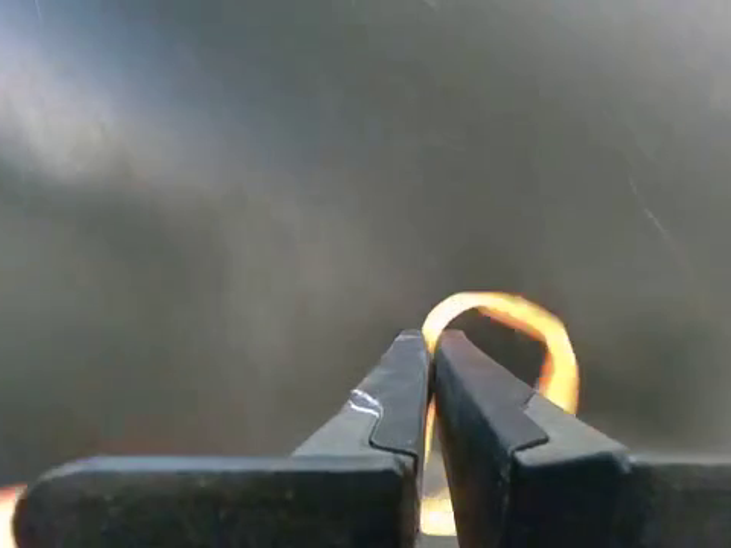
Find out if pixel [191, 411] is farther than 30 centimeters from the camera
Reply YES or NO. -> NO.
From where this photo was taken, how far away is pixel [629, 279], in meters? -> About 0.141 meters from the camera.
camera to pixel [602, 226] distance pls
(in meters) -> Maybe 0.144 meters.
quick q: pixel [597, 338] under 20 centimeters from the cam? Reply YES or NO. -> YES.
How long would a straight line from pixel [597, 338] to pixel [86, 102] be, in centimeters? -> 20.9 centimeters
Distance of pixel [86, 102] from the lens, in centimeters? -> Around 20.1 centimeters.
